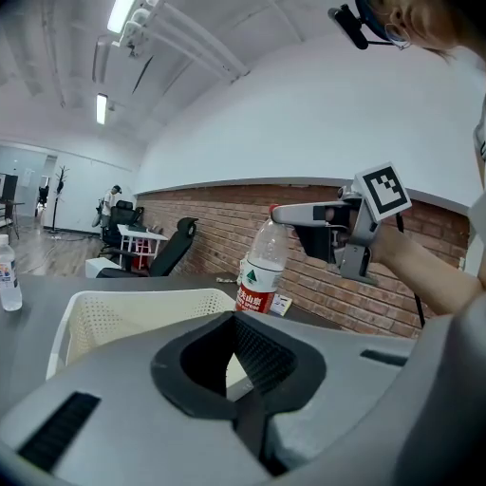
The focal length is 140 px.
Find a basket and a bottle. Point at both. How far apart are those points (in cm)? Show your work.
Basket: at (118, 318), depth ≈ 25.3 cm
Bottle: at (268, 255), depth ≈ 22.2 cm
Difference in the image plane ≈ 34.5 cm
Depth difference = 25.3 - 22.2 = 3.1 cm
Total distance = √(difference in the image plane² + depth difference²) = √(34.5² + 3.1²) = 34.6 cm
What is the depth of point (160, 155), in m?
2.36
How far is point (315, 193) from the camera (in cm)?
72.3
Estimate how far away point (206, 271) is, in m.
1.28
